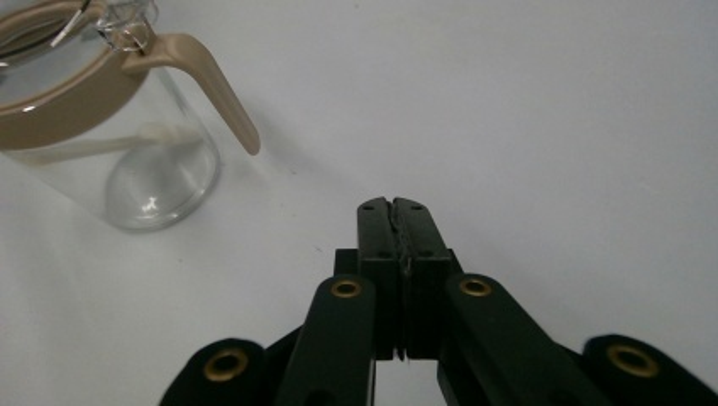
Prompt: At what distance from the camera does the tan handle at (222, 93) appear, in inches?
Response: 6.2 inches, roughly.

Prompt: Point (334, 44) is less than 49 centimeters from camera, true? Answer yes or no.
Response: Yes

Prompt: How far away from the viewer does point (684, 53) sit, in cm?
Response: 22.9 centimeters or so.

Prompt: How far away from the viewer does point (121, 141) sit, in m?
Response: About 0.158 meters.

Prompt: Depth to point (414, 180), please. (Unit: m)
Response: Depth: 0.204 meters.

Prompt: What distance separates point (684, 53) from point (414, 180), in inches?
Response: It comes to 7.6 inches.

